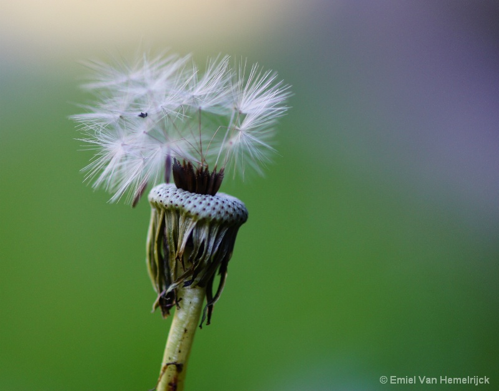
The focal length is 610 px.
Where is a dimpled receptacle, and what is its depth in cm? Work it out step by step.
Location: (191, 242)
Edge pixels: (166, 315), (201, 194)
Span in pixels = sqrt((201 - 166)^2 + (315 - 194)^2) = 126 px
Real span ≈ 1.7 cm
Depth = focal length * real span / span in pixels = 610 * 1.7 / 126 = 8.2 cm
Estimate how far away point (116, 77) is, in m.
0.098
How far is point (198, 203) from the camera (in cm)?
8.1
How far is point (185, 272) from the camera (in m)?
0.082
